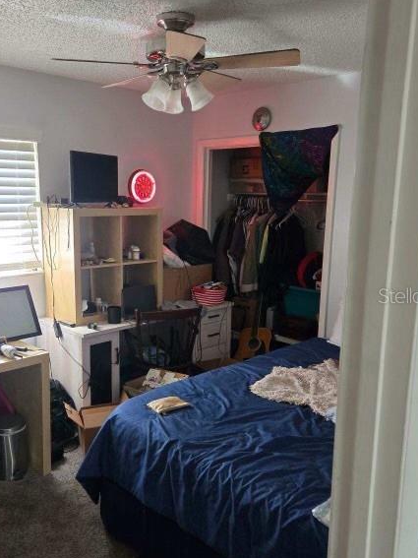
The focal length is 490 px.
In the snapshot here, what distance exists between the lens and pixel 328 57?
303 cm

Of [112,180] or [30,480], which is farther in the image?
[112,180]

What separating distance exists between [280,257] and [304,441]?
246 cm

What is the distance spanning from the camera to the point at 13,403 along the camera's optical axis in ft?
9.89

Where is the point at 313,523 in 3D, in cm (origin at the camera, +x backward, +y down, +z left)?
(-157, 78, -33)

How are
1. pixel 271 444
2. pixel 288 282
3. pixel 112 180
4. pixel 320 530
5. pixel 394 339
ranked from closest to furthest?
pixel 394 339 → pixel 320 530 → pixel 271 444 → pixel 112 180 → pixel 288 282

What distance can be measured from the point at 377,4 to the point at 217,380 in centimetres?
223

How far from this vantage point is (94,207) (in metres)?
3.49

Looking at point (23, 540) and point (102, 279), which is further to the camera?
point (102, 279)

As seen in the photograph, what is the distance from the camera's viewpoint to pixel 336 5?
2151mm

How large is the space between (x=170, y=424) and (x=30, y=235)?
6.45ft

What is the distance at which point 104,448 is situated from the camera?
2.25 meters

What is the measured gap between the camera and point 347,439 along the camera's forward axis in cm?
81

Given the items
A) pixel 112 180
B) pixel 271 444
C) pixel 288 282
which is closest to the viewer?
pixel 271 444

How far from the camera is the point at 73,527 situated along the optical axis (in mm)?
2367

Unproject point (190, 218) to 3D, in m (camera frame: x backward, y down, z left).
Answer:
(-4.56, -0.55, 0.18)

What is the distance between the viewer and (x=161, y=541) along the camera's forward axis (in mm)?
2035

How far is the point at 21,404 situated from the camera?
295 cm

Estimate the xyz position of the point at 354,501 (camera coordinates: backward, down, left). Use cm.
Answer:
(-80, 36, -23)

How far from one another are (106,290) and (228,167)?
206 cm

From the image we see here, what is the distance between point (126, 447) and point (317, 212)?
3195 mm

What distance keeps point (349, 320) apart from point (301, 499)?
1.14 metres

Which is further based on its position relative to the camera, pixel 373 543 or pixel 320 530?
pixel 320 530
